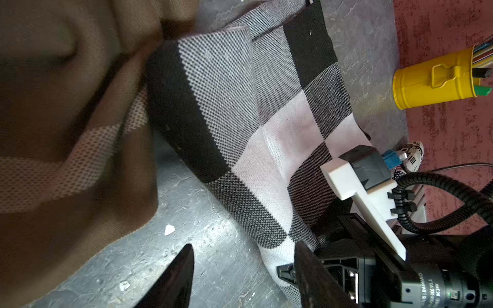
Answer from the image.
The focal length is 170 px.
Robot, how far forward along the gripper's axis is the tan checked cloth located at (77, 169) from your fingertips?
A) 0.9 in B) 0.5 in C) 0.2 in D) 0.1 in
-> A) 0.9 in
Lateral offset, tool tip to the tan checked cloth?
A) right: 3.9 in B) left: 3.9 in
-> B) left: 3.9 in
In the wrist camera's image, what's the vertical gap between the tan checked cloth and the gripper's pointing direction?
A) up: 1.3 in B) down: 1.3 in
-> A) up: 1.3 in
